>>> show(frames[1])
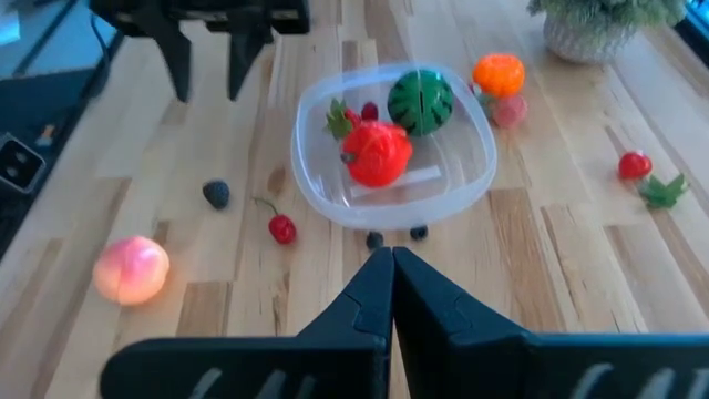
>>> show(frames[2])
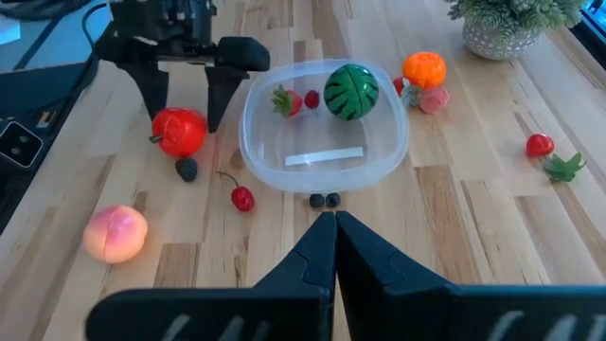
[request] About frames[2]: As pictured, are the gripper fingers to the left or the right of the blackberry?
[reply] right
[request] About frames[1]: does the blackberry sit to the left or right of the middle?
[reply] left
